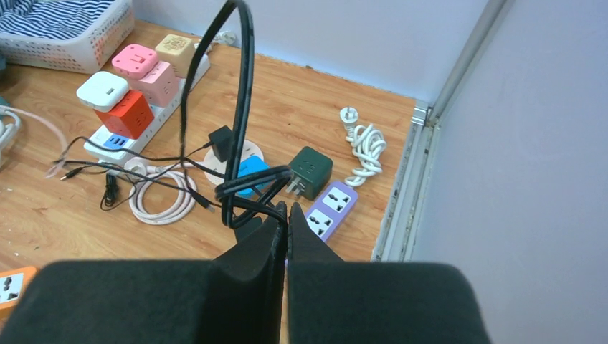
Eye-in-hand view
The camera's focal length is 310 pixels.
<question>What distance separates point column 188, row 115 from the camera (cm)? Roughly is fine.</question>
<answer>61</answer>
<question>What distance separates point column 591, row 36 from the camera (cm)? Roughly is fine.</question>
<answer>24</answer>
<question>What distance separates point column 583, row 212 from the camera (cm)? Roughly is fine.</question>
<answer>18</answer>
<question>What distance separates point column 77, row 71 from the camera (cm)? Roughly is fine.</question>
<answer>65</answer>
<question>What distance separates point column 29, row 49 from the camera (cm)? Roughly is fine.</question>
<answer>60</answer>
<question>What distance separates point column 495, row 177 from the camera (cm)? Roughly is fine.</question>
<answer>31</answer>
